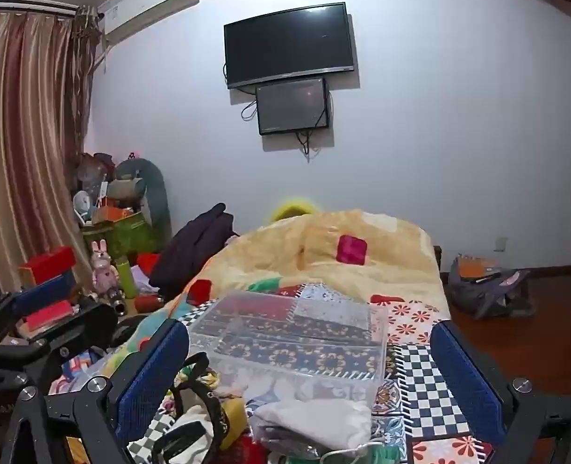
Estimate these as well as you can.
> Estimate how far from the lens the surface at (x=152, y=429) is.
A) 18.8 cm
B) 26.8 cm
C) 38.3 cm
B
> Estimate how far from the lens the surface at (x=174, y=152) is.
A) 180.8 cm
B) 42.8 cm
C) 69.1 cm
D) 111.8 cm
A
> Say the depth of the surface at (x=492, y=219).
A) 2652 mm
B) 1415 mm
B
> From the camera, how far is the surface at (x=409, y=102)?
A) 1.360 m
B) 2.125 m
A
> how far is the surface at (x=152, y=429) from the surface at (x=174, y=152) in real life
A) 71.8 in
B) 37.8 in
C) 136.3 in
A
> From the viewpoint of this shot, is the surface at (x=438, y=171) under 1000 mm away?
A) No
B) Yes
A
